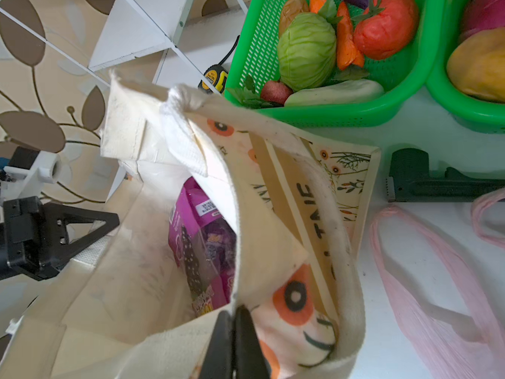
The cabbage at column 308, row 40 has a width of 3 inches.
